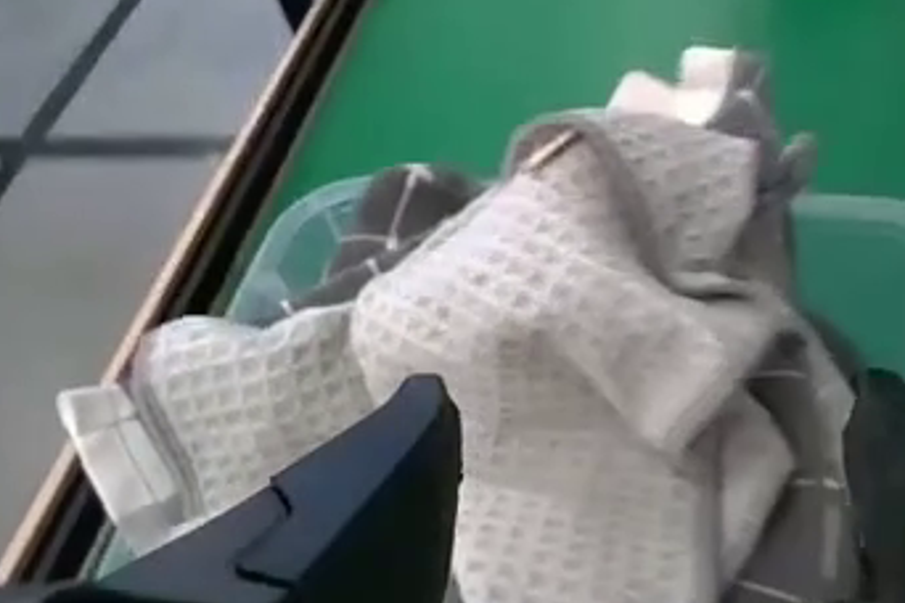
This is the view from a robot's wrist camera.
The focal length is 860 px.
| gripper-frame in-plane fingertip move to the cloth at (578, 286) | Left 0.9 cm, then down 2.8 cm |
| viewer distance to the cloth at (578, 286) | 23.1 cm |
